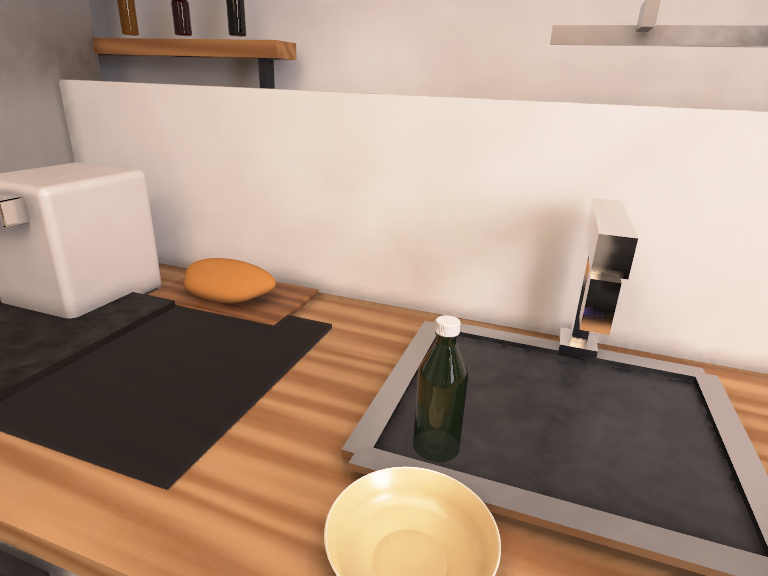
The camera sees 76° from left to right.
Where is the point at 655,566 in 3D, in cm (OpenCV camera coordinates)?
(31.3, 32.1, 56.4)

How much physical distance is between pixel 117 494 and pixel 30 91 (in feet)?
3.686

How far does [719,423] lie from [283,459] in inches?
26.67

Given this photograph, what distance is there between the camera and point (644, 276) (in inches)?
38.61

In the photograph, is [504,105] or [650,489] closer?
[650,489]

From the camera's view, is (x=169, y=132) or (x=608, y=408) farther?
(x=169, y=132)

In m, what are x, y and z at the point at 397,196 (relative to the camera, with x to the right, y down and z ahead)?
(0.030, -0.205, 1.098)

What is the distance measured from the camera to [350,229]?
3.828 ft

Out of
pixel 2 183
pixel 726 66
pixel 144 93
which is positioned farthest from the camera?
pixel 144 93

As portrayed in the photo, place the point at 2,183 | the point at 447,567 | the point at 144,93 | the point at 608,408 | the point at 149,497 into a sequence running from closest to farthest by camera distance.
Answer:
the point at 447,567
the point at 149,497
the point at 608,408
the point at 2,183
the point at 144,93

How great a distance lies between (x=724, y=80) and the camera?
1.051 m

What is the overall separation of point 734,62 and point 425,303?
831 mm

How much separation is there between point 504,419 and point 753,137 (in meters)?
0.647

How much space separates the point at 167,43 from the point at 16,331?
824 millimetres

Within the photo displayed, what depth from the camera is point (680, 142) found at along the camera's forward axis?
2.888ft

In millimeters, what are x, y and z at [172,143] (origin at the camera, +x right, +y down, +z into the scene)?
(-540, -369, 1253)

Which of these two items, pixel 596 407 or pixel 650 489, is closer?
pixel 650 489

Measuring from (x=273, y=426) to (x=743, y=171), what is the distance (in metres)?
0.915

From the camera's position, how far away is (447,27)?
1.197m

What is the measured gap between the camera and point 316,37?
1.313m

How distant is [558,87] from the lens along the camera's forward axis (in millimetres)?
1161

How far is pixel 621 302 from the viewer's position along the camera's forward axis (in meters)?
1.014

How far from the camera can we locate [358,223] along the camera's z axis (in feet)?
3.787
